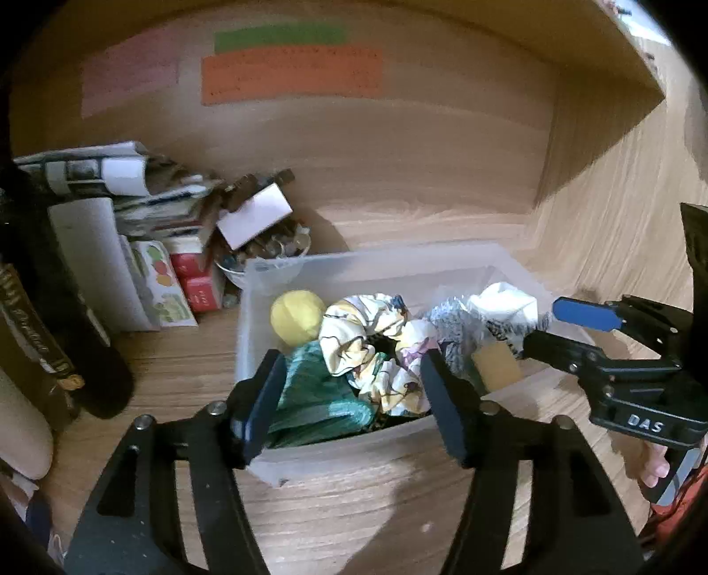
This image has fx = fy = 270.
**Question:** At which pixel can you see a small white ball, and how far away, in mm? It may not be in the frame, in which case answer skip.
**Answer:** skip

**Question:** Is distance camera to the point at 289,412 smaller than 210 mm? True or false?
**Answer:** true

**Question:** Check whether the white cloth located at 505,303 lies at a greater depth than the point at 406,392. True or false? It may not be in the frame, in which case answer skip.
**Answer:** true

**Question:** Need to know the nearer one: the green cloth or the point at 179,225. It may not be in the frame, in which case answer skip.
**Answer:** The green cloth, by the look of it.

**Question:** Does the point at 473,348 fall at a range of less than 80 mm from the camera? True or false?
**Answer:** false

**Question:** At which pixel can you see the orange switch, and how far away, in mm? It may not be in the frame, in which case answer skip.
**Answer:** skip

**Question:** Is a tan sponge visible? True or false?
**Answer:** true

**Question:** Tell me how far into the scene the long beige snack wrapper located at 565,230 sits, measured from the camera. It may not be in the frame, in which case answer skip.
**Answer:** skip

